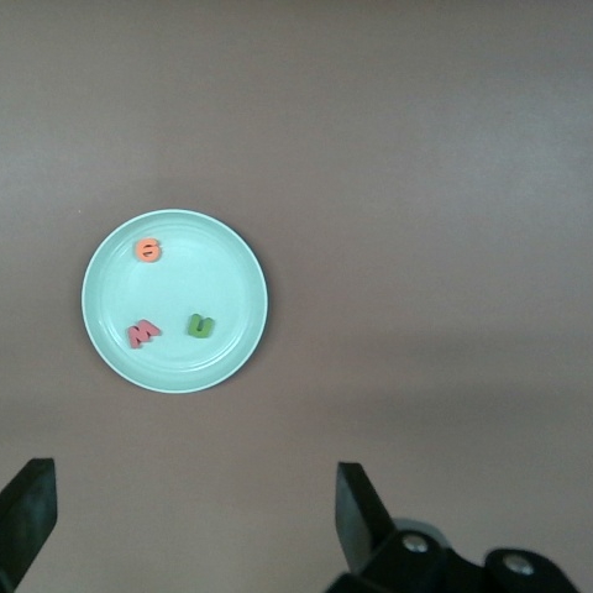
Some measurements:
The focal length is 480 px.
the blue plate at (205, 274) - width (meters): 0.198
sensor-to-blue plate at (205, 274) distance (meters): 0.523
